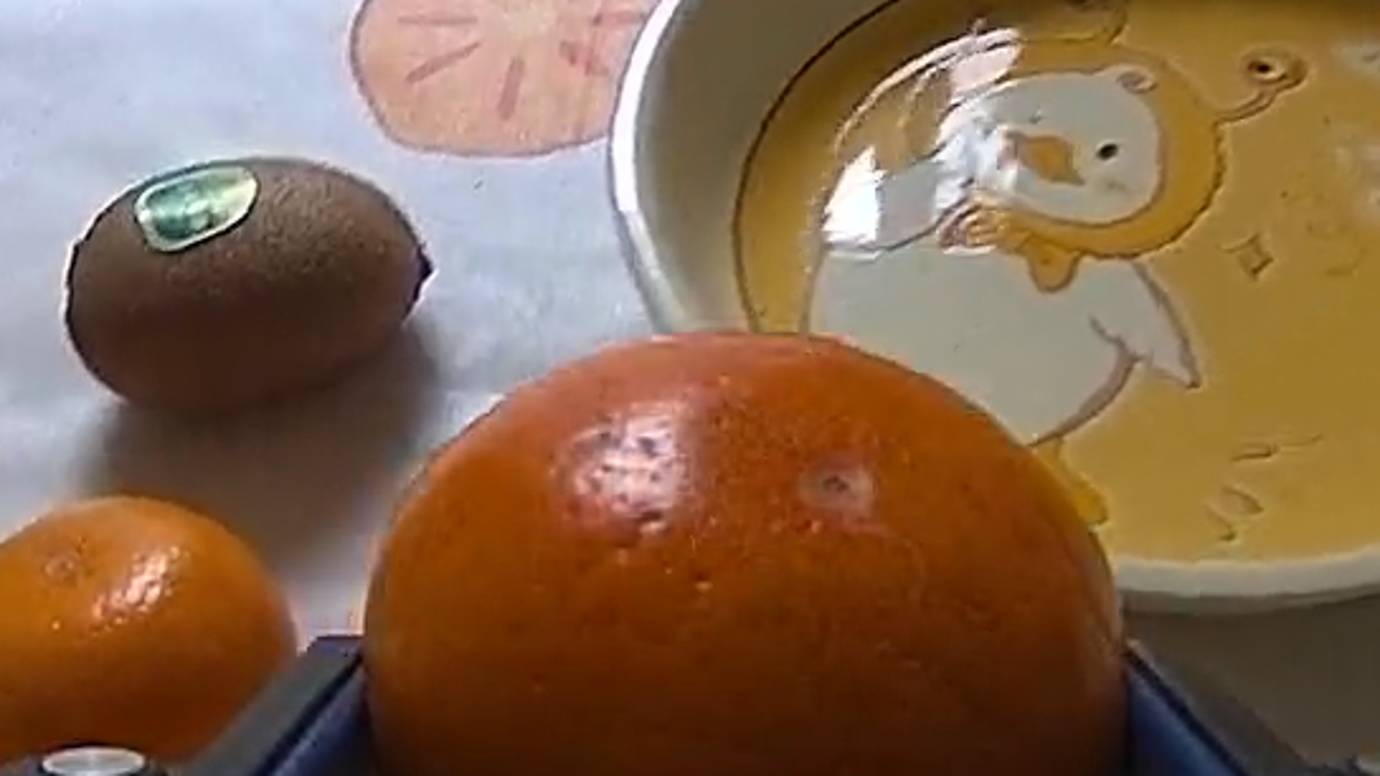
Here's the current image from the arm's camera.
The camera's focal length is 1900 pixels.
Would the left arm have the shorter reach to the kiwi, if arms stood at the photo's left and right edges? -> yes
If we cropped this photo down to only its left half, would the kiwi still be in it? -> yes
